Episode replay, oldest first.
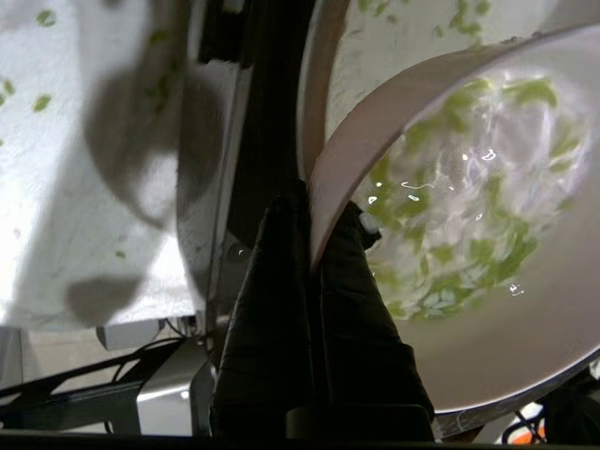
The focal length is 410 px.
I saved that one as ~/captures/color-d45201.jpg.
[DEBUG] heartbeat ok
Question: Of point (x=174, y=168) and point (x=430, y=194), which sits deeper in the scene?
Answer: point (x=174, y=168)

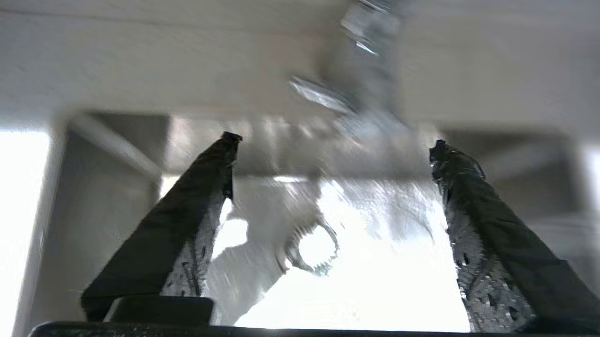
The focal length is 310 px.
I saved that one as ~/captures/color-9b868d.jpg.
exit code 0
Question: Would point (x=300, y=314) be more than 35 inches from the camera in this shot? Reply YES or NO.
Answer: NO

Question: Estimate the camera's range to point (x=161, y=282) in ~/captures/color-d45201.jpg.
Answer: around 14.5 inches

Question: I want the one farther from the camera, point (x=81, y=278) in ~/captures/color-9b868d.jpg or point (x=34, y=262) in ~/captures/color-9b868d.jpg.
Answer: point (x=81, y=278) in ~/captures/color-9b868d.jpg

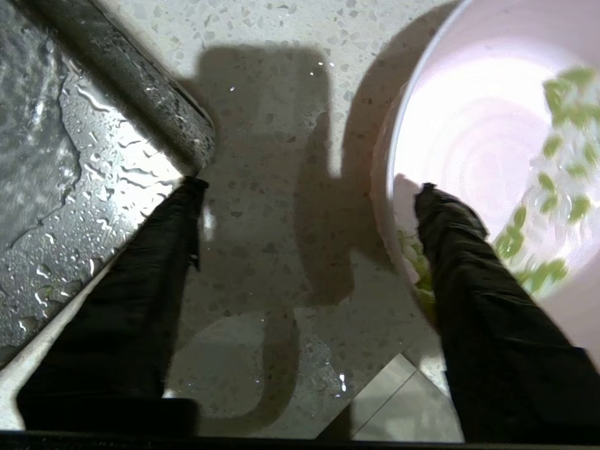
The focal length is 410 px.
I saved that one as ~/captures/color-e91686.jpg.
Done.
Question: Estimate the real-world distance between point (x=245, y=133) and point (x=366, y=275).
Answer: around 3.2 inches

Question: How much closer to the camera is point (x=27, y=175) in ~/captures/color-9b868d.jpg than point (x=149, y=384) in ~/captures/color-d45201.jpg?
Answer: 5.3 inches

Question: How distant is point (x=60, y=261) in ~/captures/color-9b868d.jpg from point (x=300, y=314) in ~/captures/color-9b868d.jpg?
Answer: around 12.0 inches

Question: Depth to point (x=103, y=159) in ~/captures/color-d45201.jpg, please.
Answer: around 11.6 inches

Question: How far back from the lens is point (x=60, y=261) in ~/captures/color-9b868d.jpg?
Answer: around 10.1 inches

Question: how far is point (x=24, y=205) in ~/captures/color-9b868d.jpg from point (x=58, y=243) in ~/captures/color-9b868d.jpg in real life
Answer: around 1.5 inches

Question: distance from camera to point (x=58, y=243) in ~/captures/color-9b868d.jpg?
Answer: around 10.0 inches

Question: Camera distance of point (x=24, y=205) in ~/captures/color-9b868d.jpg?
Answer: around 9.5 inches

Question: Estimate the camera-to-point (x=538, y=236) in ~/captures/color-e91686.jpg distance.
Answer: around 7.6 inches

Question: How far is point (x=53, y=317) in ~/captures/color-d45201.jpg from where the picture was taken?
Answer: around 13.3 inches

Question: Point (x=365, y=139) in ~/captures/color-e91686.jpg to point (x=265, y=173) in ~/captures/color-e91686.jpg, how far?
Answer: around 1.8 inches

